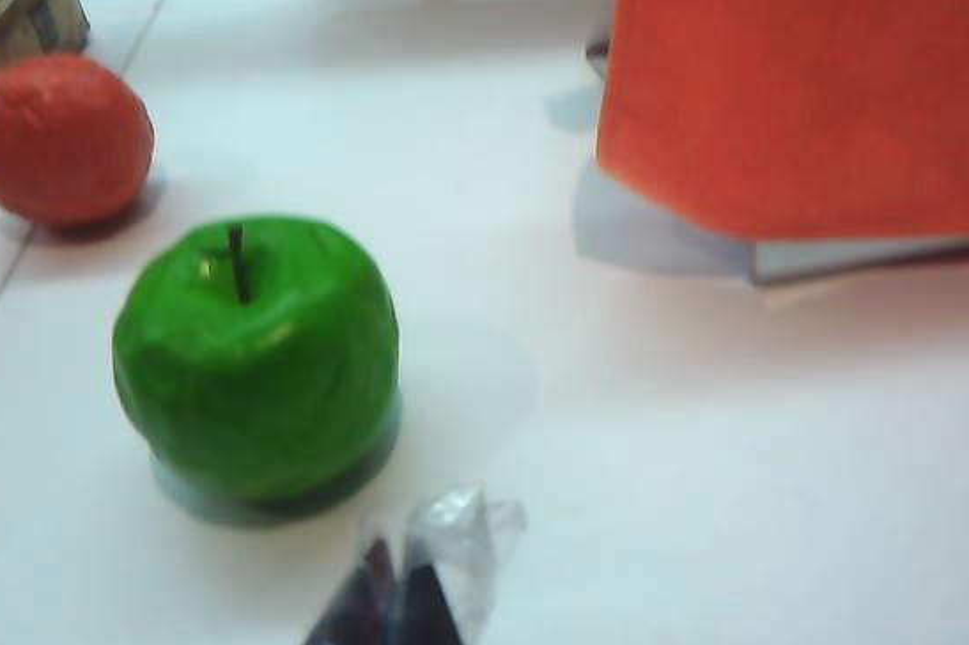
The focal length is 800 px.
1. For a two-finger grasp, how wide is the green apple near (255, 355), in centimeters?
7.8 centimeters.
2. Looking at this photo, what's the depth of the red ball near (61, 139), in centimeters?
32.8 centimeters.
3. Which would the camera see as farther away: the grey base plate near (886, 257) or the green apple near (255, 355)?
The grey base plate.
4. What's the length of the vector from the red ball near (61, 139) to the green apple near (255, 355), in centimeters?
18.0 centimeters.
